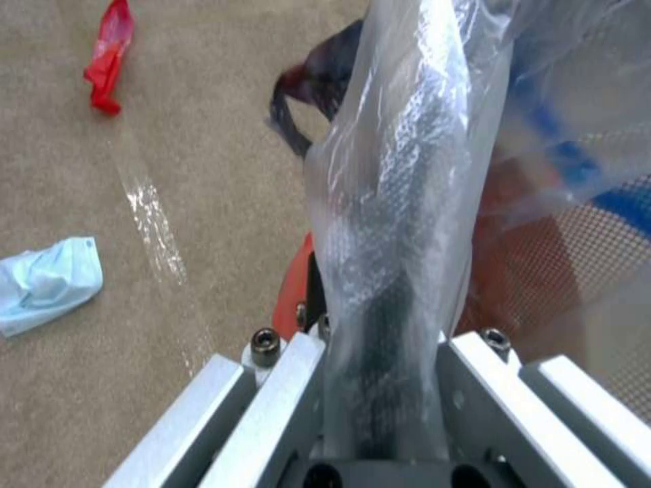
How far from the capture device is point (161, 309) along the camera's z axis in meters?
0.47

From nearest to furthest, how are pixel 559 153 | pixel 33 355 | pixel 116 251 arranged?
pixel 559 153 → pixel 33 355 → pixel 116 251

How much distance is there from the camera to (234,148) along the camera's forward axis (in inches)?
24.81

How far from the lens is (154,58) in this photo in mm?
658

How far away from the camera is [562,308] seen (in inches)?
7.64

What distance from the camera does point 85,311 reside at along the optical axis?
0.44 meters

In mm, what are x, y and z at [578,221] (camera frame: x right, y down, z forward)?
(141, -9, 182)

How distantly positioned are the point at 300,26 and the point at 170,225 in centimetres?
52.8

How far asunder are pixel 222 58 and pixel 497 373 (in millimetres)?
760

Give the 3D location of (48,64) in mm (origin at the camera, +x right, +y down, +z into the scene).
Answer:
(-488, -239, 582)

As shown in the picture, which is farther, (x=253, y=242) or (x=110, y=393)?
(x=253, y=242)

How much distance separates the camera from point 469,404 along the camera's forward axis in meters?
0.08

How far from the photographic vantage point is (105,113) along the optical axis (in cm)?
57.0

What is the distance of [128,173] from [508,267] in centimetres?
55.4

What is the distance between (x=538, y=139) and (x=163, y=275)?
0.48m

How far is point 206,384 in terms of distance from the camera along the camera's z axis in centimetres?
7.8

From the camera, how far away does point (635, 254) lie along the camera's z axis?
6.59 inches

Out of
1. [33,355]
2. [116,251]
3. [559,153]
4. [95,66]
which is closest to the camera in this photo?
[559,153]

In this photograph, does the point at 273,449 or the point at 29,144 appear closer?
the point at 273,449

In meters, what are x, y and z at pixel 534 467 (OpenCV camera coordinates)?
(0.039, 0.031, 0.061)

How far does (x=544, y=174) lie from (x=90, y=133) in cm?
63.8

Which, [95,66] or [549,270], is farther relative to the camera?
[95,66]
